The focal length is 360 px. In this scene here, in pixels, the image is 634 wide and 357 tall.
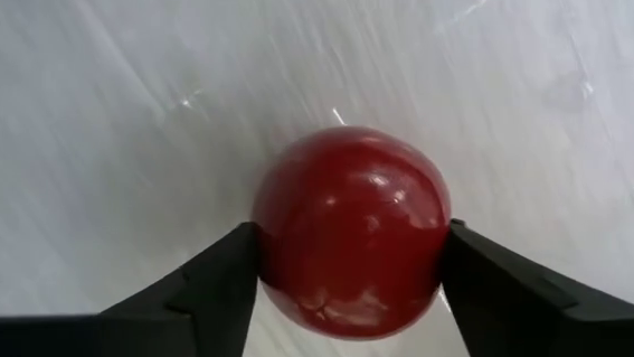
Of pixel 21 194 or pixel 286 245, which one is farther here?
pixel 21 194

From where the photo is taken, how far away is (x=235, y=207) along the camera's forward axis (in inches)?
5.46

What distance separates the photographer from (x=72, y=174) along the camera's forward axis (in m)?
0.129

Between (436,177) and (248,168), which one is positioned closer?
(436,177)

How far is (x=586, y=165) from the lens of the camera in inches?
6.18

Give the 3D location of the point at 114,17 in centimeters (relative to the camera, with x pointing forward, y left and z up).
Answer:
(12.5, 6.9, 5.5)

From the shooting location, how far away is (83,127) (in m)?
0.128

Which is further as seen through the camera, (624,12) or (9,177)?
(624,12)

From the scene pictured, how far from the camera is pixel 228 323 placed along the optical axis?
0.255 feet

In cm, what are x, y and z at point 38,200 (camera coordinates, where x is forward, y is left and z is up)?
(12.9, 9.9, -0.8)

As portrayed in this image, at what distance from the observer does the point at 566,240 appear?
0.161 meters

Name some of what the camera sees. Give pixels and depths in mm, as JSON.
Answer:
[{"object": "red apple", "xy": [351, 232], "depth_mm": 89}]

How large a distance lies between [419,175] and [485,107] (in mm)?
73

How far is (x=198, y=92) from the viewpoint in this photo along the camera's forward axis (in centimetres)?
13.2

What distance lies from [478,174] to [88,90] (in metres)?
0.151

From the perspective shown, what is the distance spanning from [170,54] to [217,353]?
4.01 inches

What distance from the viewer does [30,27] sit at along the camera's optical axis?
0.400 feet

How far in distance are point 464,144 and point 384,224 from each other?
78 millimetres
